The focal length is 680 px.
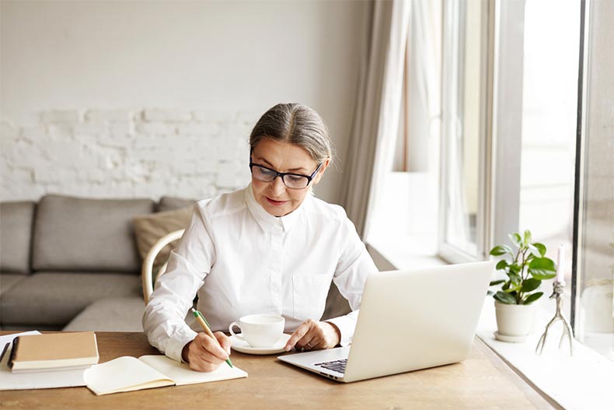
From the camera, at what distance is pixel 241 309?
5.50 ft

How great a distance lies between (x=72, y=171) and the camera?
4.18 m

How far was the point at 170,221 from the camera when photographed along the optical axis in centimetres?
369

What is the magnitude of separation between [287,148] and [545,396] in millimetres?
757

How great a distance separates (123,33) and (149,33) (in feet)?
0.52

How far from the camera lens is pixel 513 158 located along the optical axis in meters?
2.29

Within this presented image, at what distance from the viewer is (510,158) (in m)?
2.29

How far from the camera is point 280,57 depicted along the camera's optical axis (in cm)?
421

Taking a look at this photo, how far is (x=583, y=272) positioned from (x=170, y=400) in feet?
3.64

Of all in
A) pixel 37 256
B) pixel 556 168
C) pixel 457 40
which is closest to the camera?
pixel 556 168

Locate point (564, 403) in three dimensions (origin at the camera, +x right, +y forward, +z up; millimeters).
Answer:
(503, 1326, -387)

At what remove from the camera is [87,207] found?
3.91 m

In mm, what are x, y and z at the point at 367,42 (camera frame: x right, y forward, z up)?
(354, 3992, 954)

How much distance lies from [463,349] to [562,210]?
105cm

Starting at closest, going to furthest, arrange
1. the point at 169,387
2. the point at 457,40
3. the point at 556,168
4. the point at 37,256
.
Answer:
the point at 169,387 < the point at 556,168 < the point at 457,40 < the point at 37,256

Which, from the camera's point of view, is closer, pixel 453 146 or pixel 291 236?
pixel 291 236

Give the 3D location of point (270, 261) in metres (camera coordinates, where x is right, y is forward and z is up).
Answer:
(-0.09, 1.71, -0.14)

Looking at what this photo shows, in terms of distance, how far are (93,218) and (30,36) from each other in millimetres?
1228

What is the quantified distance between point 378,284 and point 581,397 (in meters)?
0.54

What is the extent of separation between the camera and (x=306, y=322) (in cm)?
139

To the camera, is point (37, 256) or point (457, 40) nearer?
point (457, 40)

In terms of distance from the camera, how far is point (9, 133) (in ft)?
13.6

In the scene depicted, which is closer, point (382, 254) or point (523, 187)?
point (523, 187)
